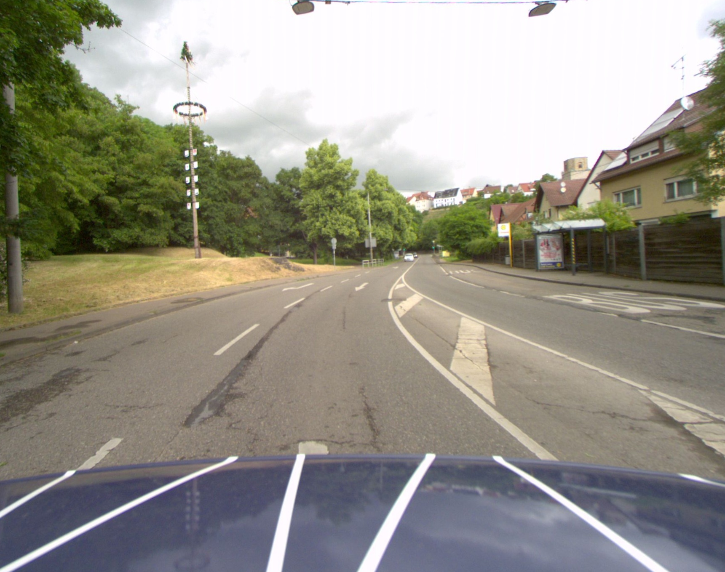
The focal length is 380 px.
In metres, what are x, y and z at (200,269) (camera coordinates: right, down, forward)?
(-10.81, -1.07, 23.86)

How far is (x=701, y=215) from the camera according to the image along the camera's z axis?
84.8 feet

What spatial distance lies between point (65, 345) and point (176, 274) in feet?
48.9

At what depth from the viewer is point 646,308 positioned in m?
11.4

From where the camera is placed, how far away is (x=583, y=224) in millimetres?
21031

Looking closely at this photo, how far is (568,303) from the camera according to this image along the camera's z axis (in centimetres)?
1299

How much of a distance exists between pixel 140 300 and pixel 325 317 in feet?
24.5

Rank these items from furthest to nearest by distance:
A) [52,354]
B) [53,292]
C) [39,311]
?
[53,292] → [39,311] → [52,354]

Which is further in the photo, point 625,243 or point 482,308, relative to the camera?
point 625,243

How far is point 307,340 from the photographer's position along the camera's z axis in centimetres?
778

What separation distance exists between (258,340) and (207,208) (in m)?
41.8

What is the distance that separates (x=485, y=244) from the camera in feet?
138

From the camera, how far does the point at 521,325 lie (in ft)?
31.3

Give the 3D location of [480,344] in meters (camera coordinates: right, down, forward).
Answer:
(2.11, 1.07, 7.76)

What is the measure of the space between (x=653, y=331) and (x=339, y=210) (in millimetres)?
37810

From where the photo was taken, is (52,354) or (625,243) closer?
(52,354)

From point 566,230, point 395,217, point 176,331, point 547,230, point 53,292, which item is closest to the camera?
point 176,331

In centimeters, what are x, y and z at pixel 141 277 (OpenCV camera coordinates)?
(-1153, -40, 1830)

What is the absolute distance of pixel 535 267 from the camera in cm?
2781

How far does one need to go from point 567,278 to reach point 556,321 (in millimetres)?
11156

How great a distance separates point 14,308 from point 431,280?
20.3 m

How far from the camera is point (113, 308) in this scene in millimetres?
11455
